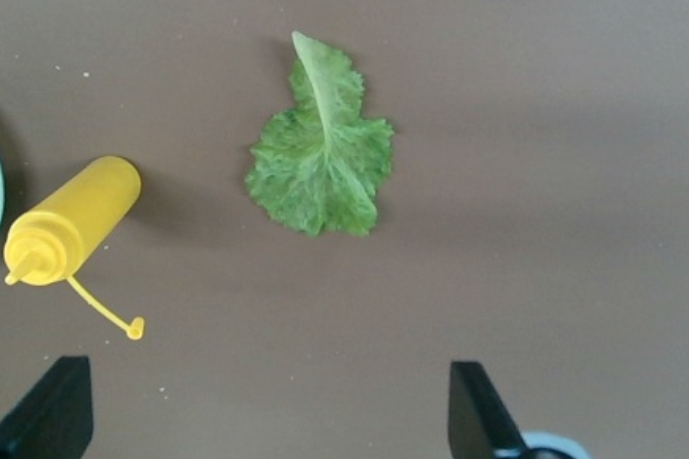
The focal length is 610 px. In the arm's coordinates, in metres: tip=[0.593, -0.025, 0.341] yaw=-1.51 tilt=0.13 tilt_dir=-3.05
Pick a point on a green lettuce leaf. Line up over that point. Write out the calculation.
Green lettuce leaf: at (324, 158)
Spot straight below the gripper: (296, 127)
Offset right in the picture ≈ 0.022 m
Offset up in the picture ≈ -0.023 m
Picture right, in the arm's axes = (cos(yaw), sin(yaw)) = (cos(-1.51), sin(-1.51)) = (0.061, -0.998)
Picture up, in the arm's axes = (-sin(yaw), cos(yaw)) = (0.998, 0.061)
Move = offset right × picture right + offset up × picture up = 0.022 × (0.061, -0.998) + (-0.023) × (0.998, 0.061) = (-0.022, -0.023) m
Goal = tip + move = (0.593, -0.025) + (-0.022, -0.023) = (0.571, -0.048) m
Distance to move = √((-0.022)² + (-0.023)²) = 0.032 m
Lined up before moving (within 0.02 m)? 0.032 ≥ 0.02, so no
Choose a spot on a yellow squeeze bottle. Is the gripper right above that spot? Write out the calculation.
Yellow squeeze bottle: at (51, 240)
Spot straight below the gripper: (296, 127)
Offset right in the picture ≈ -0.145 m
Offset up in the picture ≈ -0.040 m
Picture right, in the arm's axes = (cos(yaw), sin(yaw)) = (cos(-1.51), sin(-1.51)) = (0.061, -0.998)
Picture up, in the arm's axes = (-sin(yaw), cos(yaw)) = (0.998, 0.061)
Move = offset right × picture right + offset up × picture up = -0.145 × (0.061, -0.998) + (-0.040) × (0.998, 0.061) = (-0.049, 0.142) m
Goal = tip + move = (0.593, -0.025) + (-0.049, 0.142) = (0.544, 0.117) m
Distance to move = √((-0.049)² + 0.142²) = 0.150 m
Lined up (within 0.02 m)? 0.150 ≥ 0.02, so no
